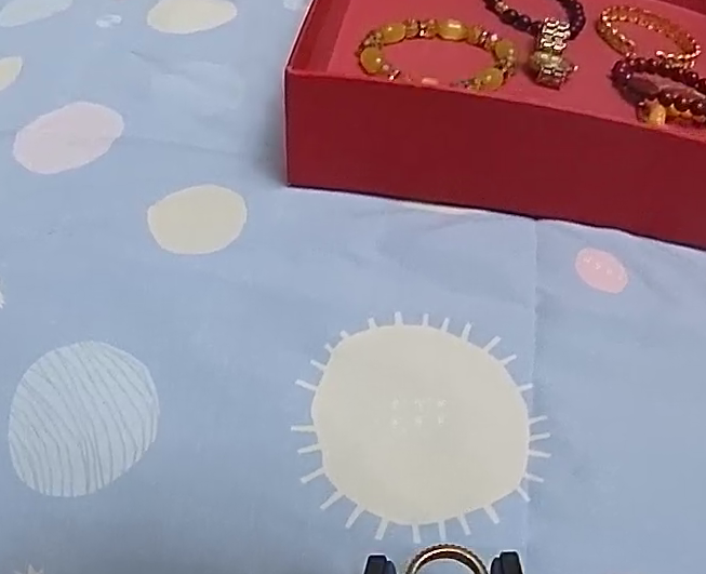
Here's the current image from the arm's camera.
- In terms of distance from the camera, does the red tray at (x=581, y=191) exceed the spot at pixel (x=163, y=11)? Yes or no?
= no
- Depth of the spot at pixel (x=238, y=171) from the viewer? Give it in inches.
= 9.4
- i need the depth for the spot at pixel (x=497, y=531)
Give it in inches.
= 6.2
